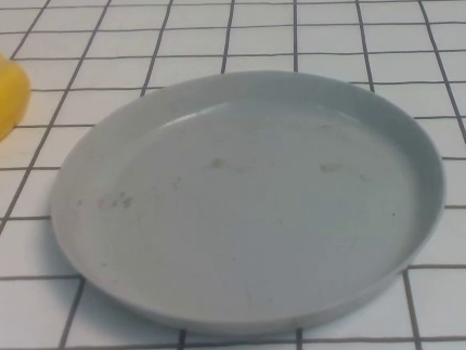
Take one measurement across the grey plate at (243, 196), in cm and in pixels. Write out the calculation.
Actual size ≈ 18.8 cm
Opposite edges: (54, 233), (443, 173)
Size in pixels = √((443 - 54)² + (233 - 173)²) = 394 px
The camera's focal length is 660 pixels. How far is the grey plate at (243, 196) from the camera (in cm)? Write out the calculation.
Distance from the camera = focal length × actual size / size in pixels = 660 × 18.8 / 394 = 31.5 cm
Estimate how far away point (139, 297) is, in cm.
29.1
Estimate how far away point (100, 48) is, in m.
0.465
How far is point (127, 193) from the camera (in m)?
0.343
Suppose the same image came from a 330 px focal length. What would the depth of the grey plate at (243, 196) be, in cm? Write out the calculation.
Distance from the camera = focal length × actual size / size in pixels = 330 × 18.8 / 394 = 15.7 cm
